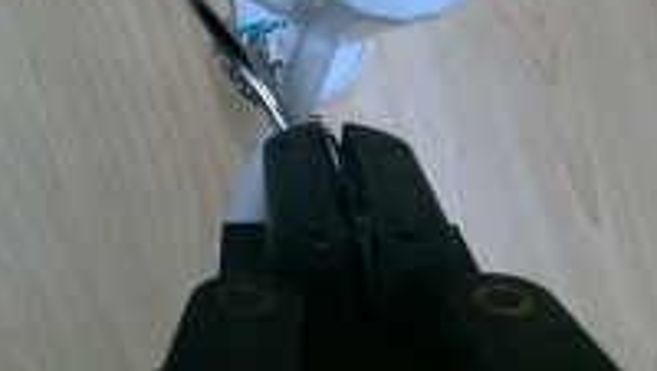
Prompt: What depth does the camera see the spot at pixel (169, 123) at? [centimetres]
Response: The depth is 32 centimetres.

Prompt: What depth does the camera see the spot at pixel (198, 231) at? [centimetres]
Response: The depth is 33 centimetres.

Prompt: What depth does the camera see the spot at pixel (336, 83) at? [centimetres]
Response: The depth is 32 centimetres.

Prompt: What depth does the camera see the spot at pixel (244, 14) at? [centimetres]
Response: The depth is 31 centimetres.

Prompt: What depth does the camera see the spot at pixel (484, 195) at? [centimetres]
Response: The depth is 34 centimetres.

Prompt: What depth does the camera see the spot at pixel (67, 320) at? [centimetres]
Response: The depth is 33 centimetres.

